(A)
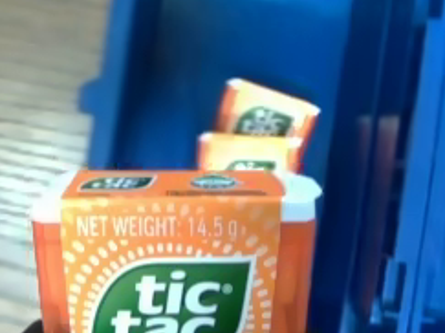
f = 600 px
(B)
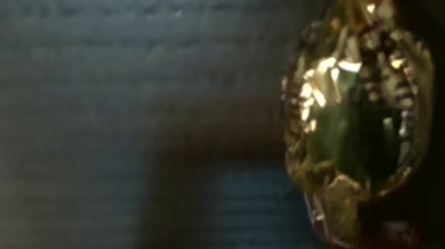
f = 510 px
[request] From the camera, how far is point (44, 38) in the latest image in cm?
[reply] 8.3 cm
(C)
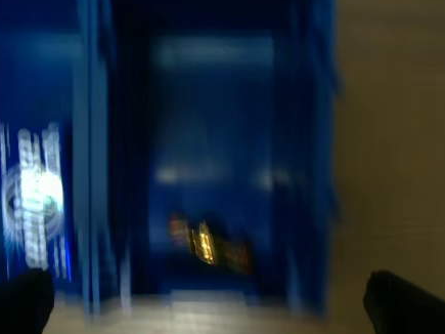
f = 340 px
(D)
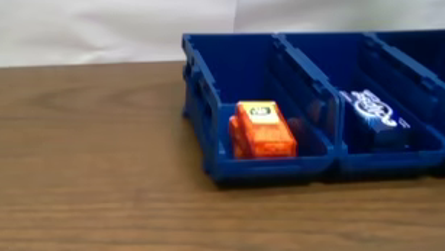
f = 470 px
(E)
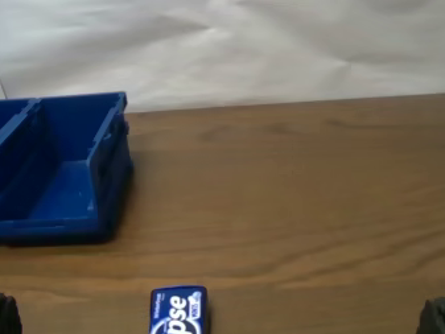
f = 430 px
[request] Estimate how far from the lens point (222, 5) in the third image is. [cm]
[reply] 16.6 cm
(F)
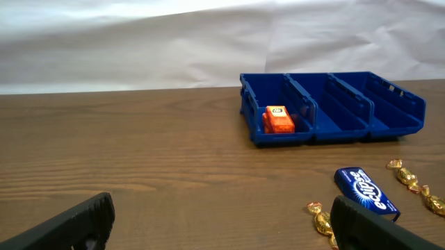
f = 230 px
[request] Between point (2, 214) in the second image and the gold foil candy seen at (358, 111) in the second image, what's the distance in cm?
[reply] 6.7 cm
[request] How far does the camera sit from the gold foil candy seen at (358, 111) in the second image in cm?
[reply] 6.7 cm
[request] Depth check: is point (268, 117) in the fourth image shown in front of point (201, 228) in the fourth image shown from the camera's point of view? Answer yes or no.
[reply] No
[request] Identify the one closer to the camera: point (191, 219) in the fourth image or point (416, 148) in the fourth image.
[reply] Point (191, 219) in the fourth image
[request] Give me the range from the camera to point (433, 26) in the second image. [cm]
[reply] 7.1 cm
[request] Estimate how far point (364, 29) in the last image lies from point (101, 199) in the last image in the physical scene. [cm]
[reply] 70.6 cm
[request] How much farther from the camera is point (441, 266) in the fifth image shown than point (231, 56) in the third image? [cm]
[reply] 11.7 cm
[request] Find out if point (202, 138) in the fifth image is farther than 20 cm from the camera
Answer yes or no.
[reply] Yes
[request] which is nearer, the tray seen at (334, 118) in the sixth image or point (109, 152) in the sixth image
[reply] Point (109, 152) in the sixth image
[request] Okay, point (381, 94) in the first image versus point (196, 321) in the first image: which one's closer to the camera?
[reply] Point (196, 321) in the first image
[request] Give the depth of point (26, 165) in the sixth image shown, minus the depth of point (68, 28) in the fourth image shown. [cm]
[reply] -21.2 cm
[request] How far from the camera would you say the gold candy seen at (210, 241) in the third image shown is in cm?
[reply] 21.7 cm
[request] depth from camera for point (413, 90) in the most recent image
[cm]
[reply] 62.4 cm
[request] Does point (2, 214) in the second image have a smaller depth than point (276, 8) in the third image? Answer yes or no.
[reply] Yes
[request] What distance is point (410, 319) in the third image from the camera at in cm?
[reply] 8.0 cm
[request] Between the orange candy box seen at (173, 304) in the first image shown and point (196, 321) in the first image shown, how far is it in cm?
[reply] 0.4 cm
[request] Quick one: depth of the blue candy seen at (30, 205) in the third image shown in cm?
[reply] 16.5 cm
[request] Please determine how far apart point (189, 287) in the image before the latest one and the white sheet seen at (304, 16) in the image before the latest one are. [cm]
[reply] 40.4 cm
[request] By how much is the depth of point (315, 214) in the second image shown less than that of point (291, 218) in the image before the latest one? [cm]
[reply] 31.5 cm
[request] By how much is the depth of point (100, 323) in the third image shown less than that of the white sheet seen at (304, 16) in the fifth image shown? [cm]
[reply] 34.2 cm
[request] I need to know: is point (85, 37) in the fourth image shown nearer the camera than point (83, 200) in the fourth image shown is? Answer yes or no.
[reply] No
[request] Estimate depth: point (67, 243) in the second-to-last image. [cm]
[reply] 37.9 cm
